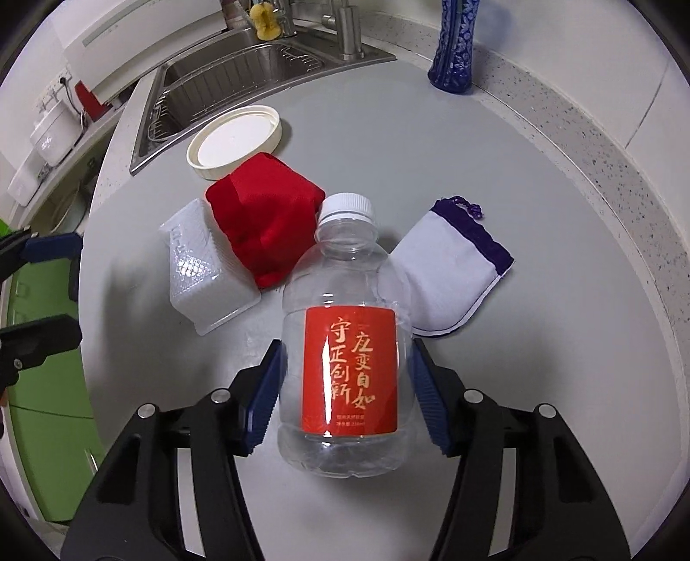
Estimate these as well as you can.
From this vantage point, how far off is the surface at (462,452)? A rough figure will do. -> 0.06 metres
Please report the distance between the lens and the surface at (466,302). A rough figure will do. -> 0.13 metres
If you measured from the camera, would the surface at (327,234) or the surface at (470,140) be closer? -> the surface at (327,234)
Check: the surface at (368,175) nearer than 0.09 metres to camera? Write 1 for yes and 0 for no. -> 0
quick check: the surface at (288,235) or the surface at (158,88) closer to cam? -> the surface at (288,235)
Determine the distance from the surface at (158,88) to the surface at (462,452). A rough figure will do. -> 0.78 metres
